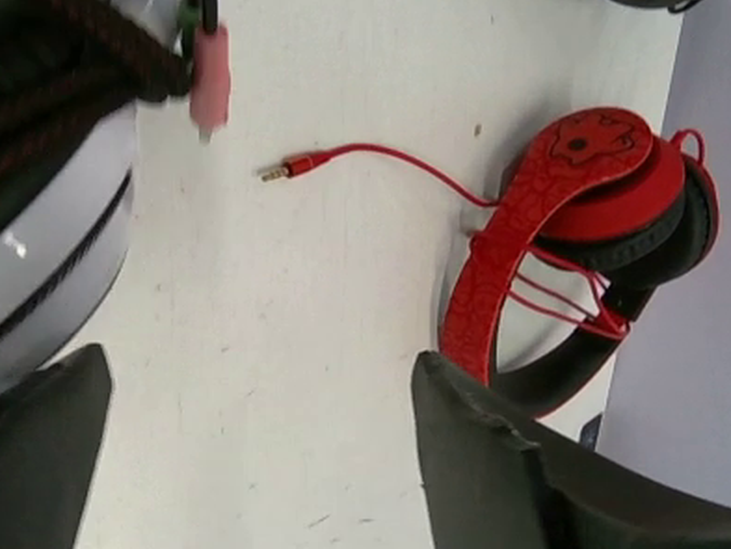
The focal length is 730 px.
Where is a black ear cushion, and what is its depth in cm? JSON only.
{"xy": [687, 246], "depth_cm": 40.7}
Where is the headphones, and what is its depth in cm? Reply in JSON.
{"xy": [605, 194], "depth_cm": 36.2}
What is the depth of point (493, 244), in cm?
37.5
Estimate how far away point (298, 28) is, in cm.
28.9
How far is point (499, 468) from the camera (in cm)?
9.1
